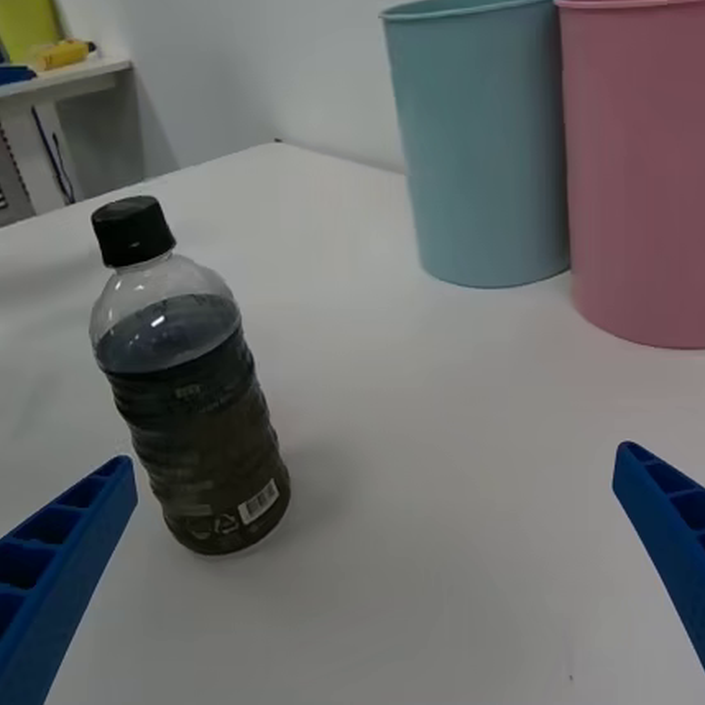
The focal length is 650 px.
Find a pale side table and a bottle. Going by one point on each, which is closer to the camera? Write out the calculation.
Pale side table: pixel (51, 86), depth ≈ 157.7 cm
Bottle: pixel (186, 383), depth ≈ 28.5 cm
Depths: 28.5 < 157.7
Closer to the camera: bottle
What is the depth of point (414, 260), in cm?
61.4
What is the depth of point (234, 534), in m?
0.32
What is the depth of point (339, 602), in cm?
29.9
